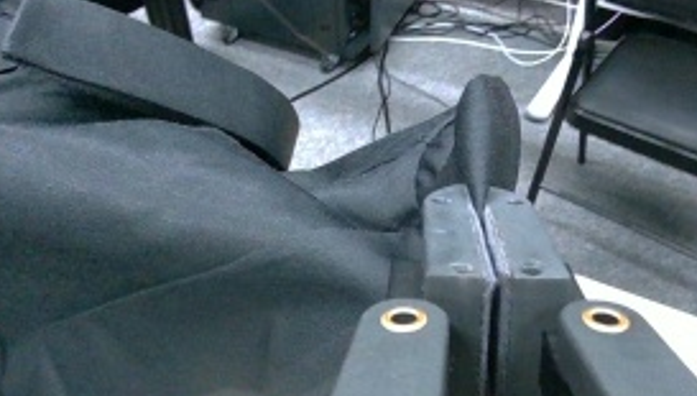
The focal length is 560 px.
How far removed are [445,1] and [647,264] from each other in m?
1.374

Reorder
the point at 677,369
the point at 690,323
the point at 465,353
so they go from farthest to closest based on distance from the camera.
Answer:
the point at 690,323, the point at 465,353, the point at 677,369

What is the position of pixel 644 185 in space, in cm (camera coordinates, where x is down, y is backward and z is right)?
(-3.5, -141.9, 80.6)

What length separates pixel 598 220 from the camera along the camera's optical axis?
132.2 cm

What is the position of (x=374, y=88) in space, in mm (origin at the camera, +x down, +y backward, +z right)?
(-354, -1794, 87)

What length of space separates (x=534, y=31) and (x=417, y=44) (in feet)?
1.496

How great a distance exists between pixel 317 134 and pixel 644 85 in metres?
0.895

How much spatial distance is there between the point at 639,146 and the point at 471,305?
1.005m

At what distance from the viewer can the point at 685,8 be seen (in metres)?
0.826

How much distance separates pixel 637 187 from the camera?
140.9 centimetres

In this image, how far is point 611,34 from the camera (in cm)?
188.4

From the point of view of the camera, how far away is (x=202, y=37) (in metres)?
1.995

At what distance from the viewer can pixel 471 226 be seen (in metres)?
0.096

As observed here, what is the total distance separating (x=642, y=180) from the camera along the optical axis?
143.1cm

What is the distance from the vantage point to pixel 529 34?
6.620 ft

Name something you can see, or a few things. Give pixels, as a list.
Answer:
- collar (149, 67)

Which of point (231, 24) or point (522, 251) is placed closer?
point (522, 251)

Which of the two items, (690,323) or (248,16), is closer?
(690,323)
